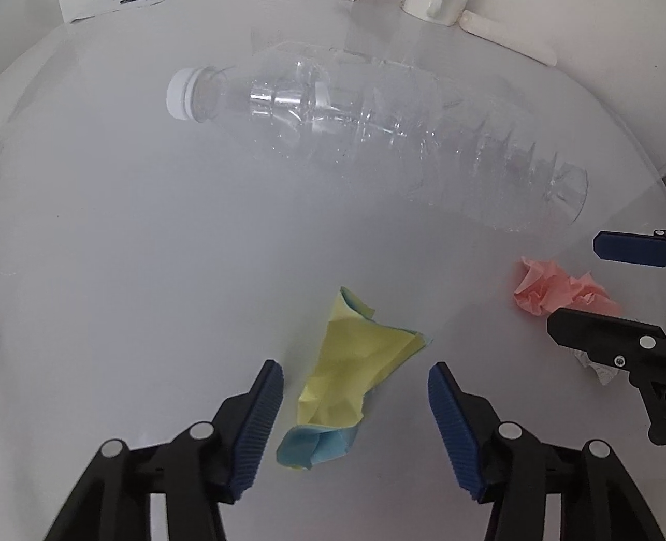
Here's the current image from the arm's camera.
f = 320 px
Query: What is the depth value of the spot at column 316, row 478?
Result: Approx. 4.2 in.
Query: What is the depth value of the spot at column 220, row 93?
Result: Approx. 5.3 in.
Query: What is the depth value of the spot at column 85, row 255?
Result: Approx. 5.3 in.
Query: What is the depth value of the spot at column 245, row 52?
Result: Approx. 8.8 in.
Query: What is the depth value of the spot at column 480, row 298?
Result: Approx. 5.8 in.
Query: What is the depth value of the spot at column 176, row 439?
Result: Approx. 2.6 in.
